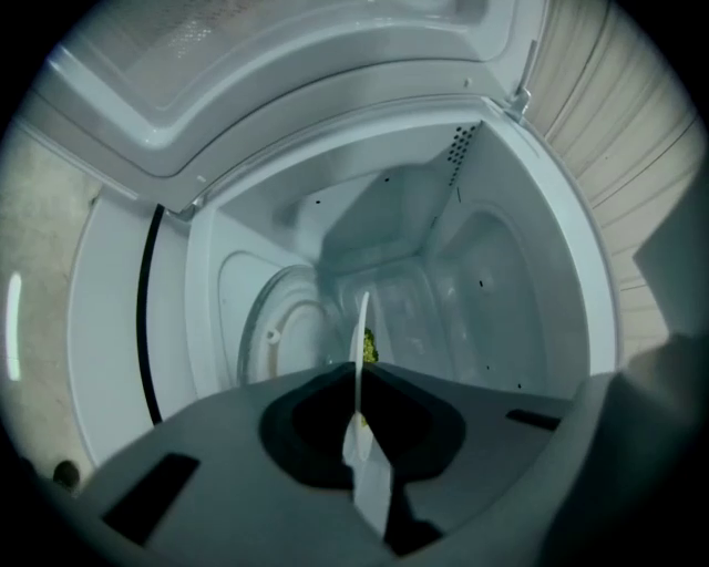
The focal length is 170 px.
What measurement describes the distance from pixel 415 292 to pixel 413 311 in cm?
3.3

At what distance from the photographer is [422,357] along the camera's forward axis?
0.27 m

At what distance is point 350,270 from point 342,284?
0.093 feet

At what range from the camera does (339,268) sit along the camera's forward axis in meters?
0.27

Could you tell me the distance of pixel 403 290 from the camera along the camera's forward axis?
27.7cm

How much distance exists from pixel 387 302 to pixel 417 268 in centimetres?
7.8

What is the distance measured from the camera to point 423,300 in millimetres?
270

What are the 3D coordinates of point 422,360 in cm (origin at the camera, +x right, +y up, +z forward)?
(12.2, -13.4, 26.9)

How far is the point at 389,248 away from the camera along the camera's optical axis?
0.25m

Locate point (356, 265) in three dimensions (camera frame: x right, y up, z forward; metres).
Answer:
(0.004, 0.033, 0.272)

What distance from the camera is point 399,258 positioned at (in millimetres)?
270

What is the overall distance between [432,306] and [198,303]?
0.29 meters

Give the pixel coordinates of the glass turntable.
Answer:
(277, 333)

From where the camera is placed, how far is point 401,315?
0.28 m

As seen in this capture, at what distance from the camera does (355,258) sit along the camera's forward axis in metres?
0.26
